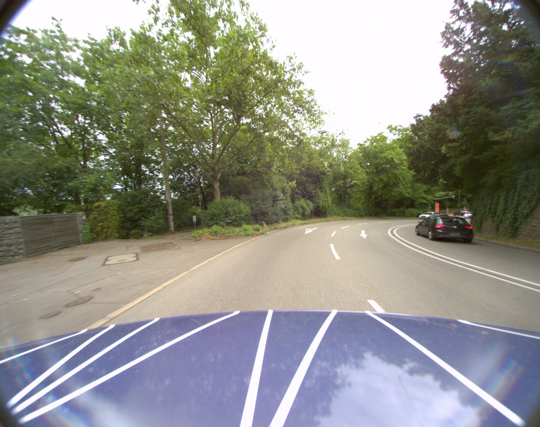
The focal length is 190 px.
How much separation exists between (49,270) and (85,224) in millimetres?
5153

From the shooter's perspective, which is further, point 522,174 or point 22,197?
point 22,197

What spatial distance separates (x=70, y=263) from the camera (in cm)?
685

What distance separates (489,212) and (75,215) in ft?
82.1

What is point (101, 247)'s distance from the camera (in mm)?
9354

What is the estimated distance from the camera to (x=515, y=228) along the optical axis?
9.65m

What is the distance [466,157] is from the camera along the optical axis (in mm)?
11936

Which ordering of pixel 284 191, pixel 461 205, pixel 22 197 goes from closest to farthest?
pixel 22 197 < pixel 284 191 < pixel 461 205

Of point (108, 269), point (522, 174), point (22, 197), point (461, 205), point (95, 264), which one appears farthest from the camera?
point (461, 205)

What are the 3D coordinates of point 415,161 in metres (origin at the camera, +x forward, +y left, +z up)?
(15.88, -12.10, 4.55)

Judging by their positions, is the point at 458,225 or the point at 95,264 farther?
the point at 458,225

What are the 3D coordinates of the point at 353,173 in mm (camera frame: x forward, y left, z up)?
(28693, -12389, 6270)

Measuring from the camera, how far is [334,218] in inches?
1087

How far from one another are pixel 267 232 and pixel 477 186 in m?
16.4

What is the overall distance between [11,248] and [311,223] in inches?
800

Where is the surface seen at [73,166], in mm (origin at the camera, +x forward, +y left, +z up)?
(10736, 11177, 2799)

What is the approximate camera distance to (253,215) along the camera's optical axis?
14.7m

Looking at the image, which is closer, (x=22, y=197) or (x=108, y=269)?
(x=108, y=269)

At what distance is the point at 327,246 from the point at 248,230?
4.78 m

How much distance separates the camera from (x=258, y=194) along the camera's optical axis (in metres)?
15.2

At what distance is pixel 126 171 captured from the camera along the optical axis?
46.7 feet

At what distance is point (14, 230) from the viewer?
22.7 feet

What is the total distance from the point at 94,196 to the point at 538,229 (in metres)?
22.6
